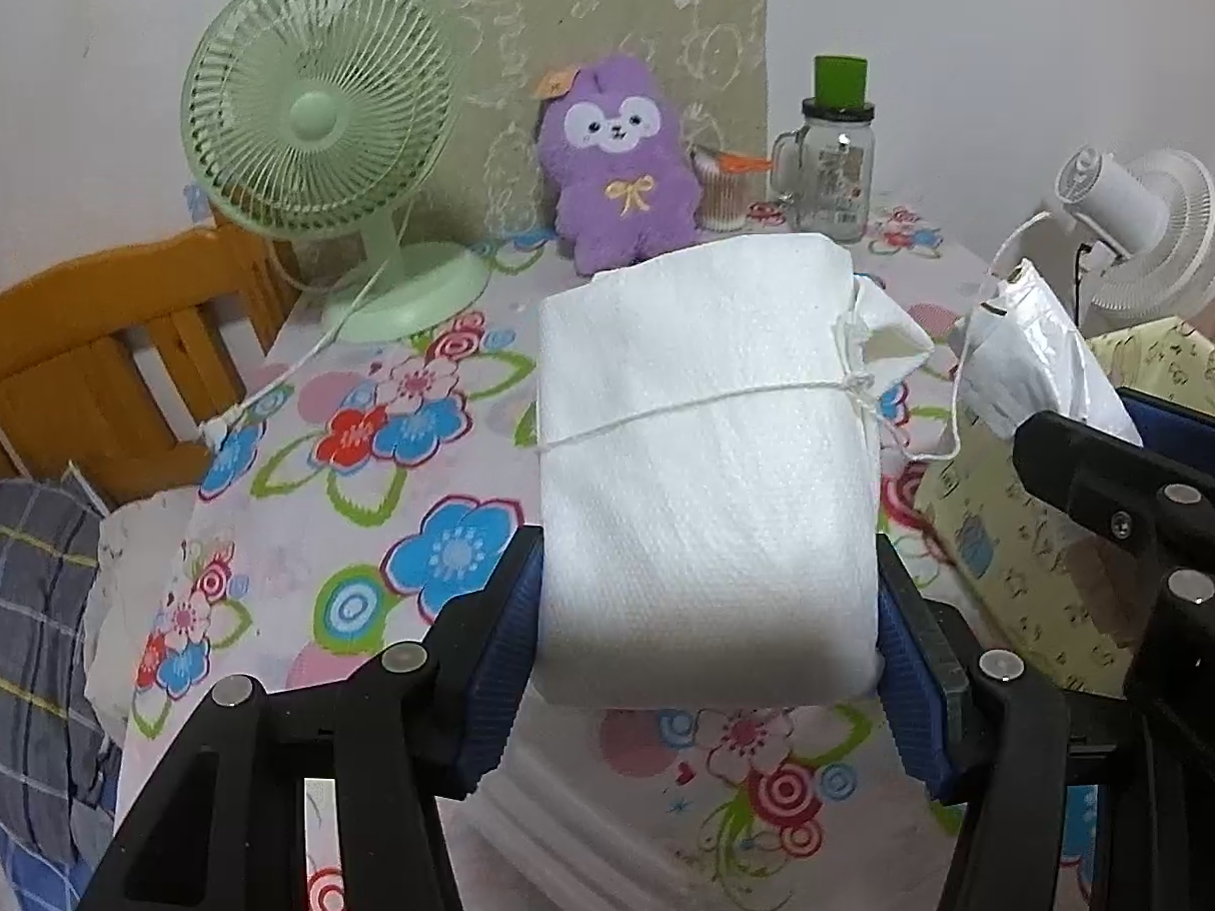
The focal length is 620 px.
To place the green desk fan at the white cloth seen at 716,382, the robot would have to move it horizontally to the right in the image.
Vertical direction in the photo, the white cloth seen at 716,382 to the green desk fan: up.
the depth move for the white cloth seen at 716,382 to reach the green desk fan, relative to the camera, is farther
